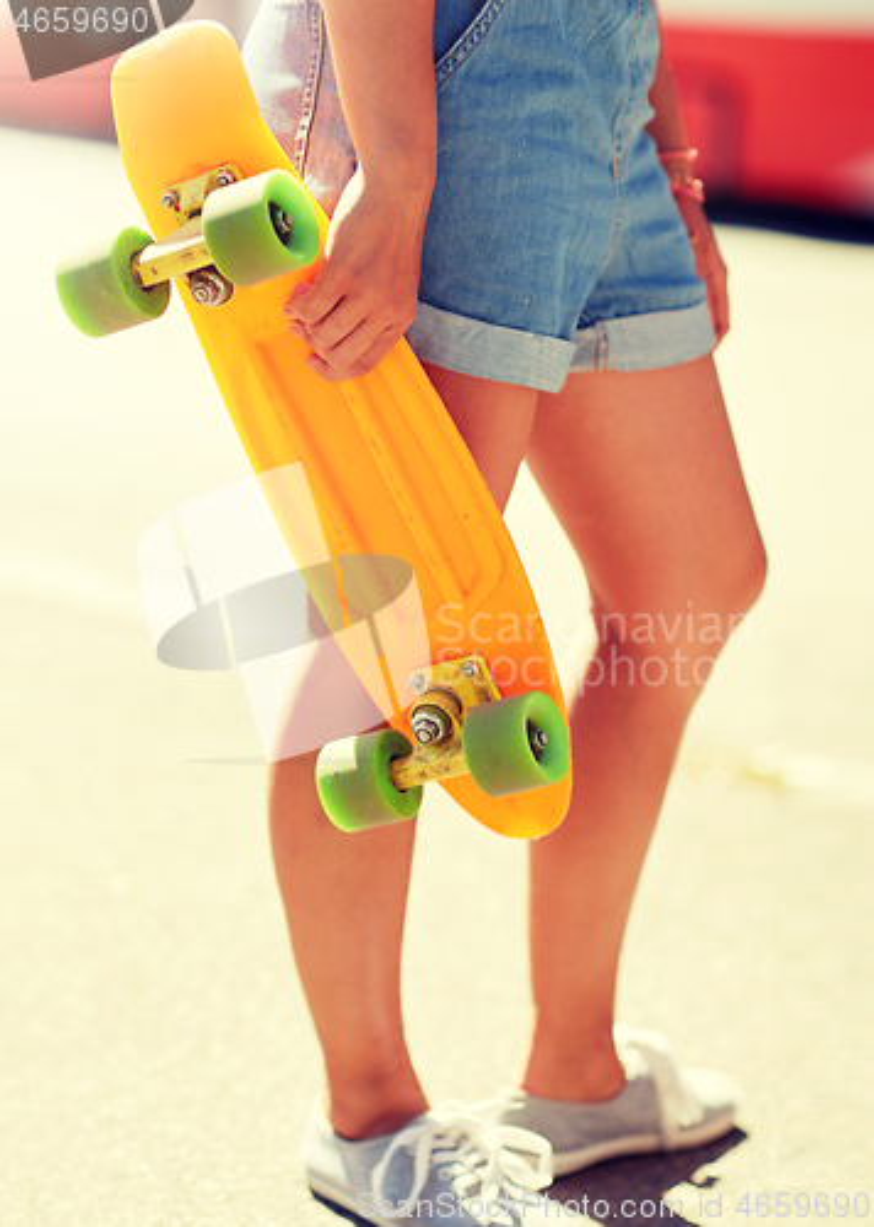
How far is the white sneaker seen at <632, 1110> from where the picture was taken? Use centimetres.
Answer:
Around 142 centimetres.
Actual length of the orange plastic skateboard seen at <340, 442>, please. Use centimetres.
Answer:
My estimate is 54 centimetres.
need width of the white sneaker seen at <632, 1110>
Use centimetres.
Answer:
It measures about 9 centimetres.
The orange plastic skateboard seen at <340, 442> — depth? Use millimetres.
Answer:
Maybe 1256 millimetres.
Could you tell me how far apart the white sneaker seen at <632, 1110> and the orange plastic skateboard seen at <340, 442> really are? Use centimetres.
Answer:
~52 centimetres
